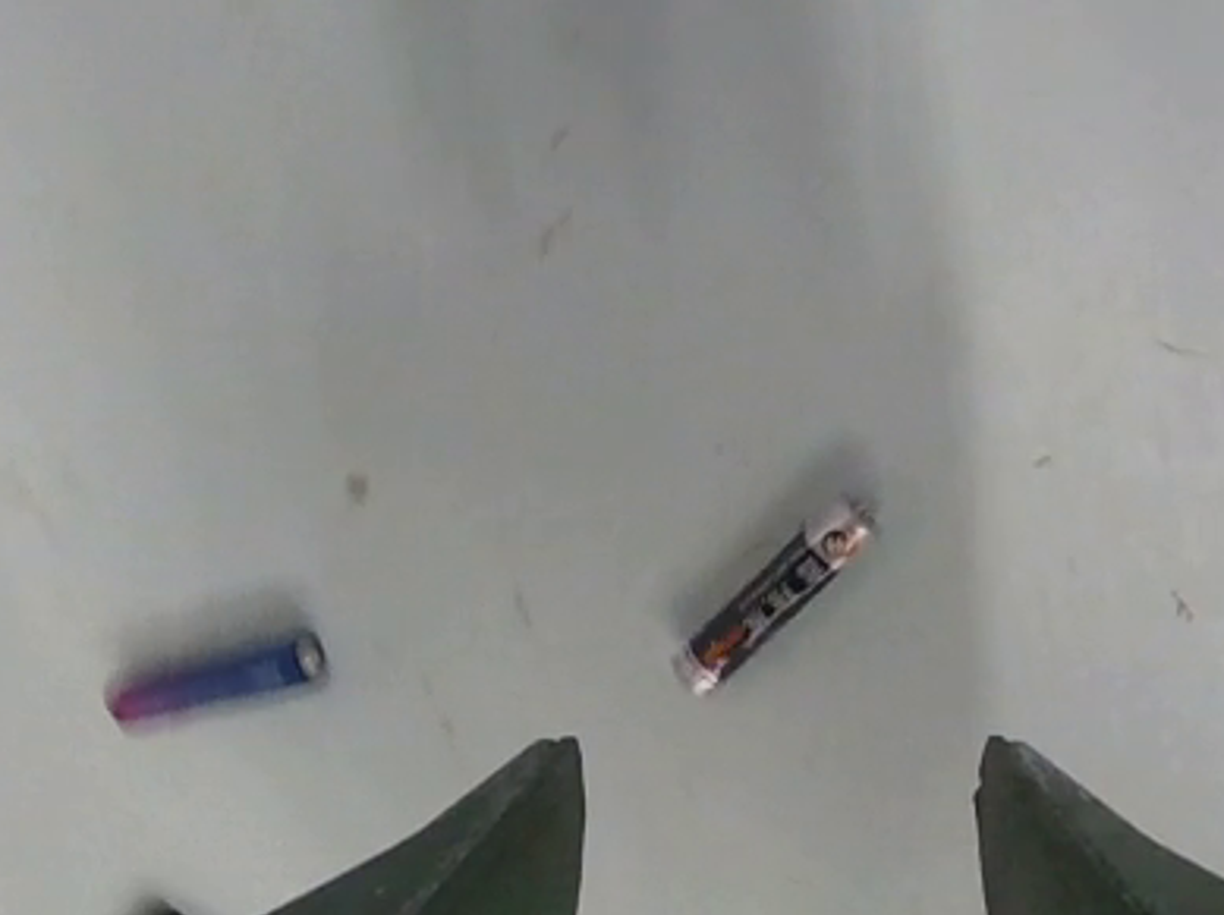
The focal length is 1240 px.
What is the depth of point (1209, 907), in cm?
9.3
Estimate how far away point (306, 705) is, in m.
0.233
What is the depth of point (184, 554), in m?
0.228
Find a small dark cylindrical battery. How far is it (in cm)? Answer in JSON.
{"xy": [832, 539], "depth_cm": 20.5}
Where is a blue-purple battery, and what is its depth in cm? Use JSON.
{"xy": [281, 665], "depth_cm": 22.1}
